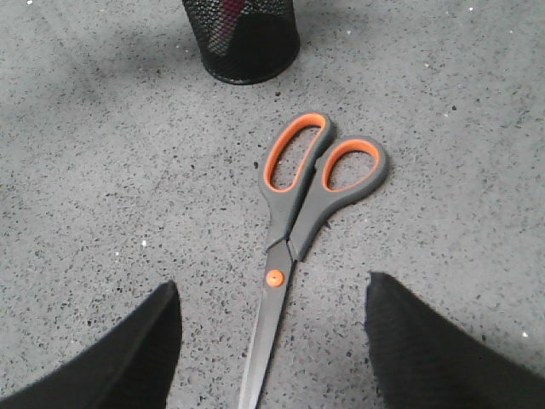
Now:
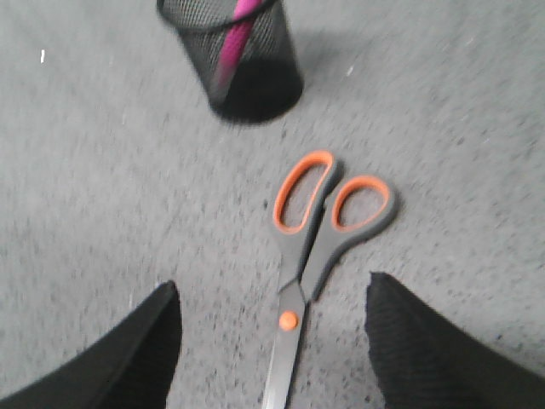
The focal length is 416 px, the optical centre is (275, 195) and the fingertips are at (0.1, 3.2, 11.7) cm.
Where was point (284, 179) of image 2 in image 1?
[276, 139]
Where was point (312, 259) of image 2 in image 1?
[301, 219]
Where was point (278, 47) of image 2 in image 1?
[277, 3]
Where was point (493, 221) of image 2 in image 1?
[479, 187]
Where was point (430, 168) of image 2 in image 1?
[422, 133]
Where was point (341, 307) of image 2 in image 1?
[326, 266]
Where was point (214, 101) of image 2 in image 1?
[208, 58]
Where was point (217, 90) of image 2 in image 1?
[212, 45]
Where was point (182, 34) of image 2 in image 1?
out of view
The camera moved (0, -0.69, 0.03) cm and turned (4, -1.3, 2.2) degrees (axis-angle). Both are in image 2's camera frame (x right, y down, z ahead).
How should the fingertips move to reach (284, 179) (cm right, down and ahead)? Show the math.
In image 1: (276, 139)
Lens distortion: small, but the point shifts too little to triangulate reliably
Estimated depth ≈ 28.4 cm
Right of the camera = (x - centre x) · depth / focal length = (284 - 275) · 28.4 / 416 = 0.6 cm
Down from the camera = (y - centre y) · depth / focal length = (179 - 195) · 28.4 / 416 = -1.1 cm
Offset = (right, down, depth) - fingertips = (0.6, -1.1, 28.4) - (0.1, 3.2, 11.7) = (0.5, -4.3, 16.7) cm
Between the fingers? no
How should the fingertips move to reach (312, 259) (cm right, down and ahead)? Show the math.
In image 1: (301, 219)
Lens distortion: small
Without the rotation = (301, 219) rotated by (-4, 1.3, -2.2) degrees = (312, 247)
Parallax in y = 247 - 259 = -12 px
Pixels from centre = 247 - 195 = 52 px
Depth = (focal length · move down - pixels from centre · move ahead) / parallax = (416 · (-0.69) - 52 · 0.03) / (-12) = (-287.04 - 1.56) / (-12) = -288.6 / (-12) = 24.1 cm
Right of the camera = (x - centre x) · depth / focal length = (312 - 275) · 24.1 / 416 = 2.1 cm
Down from the camera = (y - centre y) · depth / focal length = (259 - 195) · 24.1 / 416 = 3.7 cm
Offset = (right, down, depth) - fingertips = (2.1, 3.7, 24.1) - (0.1, 3.2, 11.7) = (2.0, 0.5, 12.4) cm
Between the fingers? no
